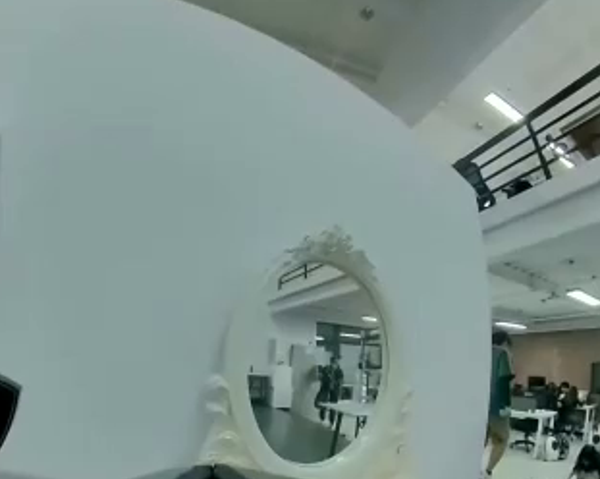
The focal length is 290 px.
> Camera-to-point column 392, row 95 range, in mm? Return JSON.
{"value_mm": 4825}
> Quick one: point column 465, row 369 nearer the lens than point column 126, row 192? Return JSON.
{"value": false}
> Compute the depth of point column 83, row 400 in camera coordinates. Report lengths in mm. Return JSON.
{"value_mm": 502}
